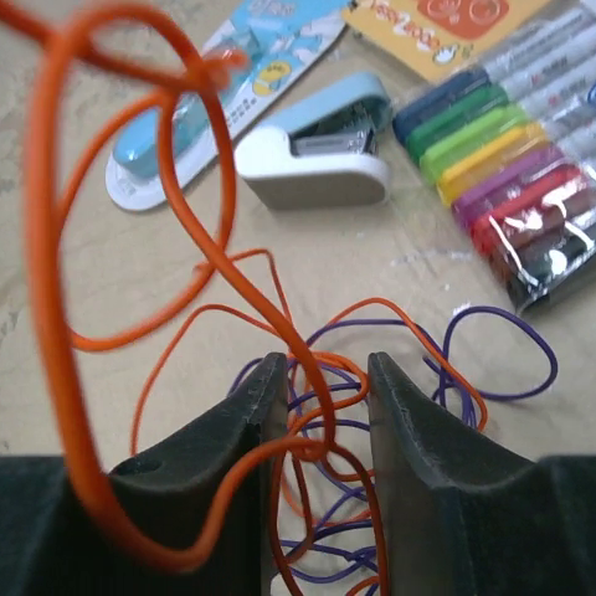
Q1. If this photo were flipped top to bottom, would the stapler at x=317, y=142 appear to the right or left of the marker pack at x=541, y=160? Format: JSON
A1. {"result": "left"}

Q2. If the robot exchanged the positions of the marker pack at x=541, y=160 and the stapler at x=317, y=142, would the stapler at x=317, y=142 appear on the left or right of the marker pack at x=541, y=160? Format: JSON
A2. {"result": "right"}

